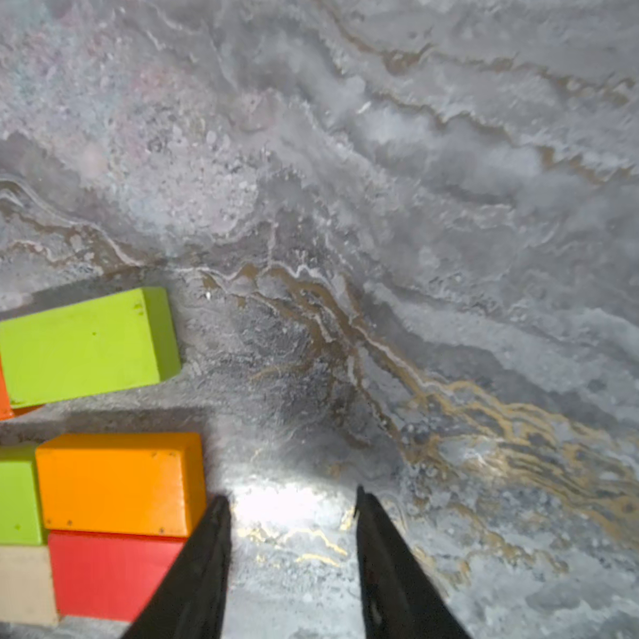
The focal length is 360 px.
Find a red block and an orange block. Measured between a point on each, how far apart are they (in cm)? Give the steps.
Red block: at (107, 568), depth ≈ 12.5 cm
Orange block: at (125, 484), depth ≈ 12.1 cm
Difference across the image ≈ 3.0 cm
Depth difference = 12.5 - 12.1 = 0.4 cm
Distance = sqrt(difference across the image^2 + depth difference^2) = sqrt(3.0^2 + 0.4^2) = 3.0 cm
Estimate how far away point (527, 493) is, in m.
0.112
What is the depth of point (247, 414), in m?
0.127
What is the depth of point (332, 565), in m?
0.125
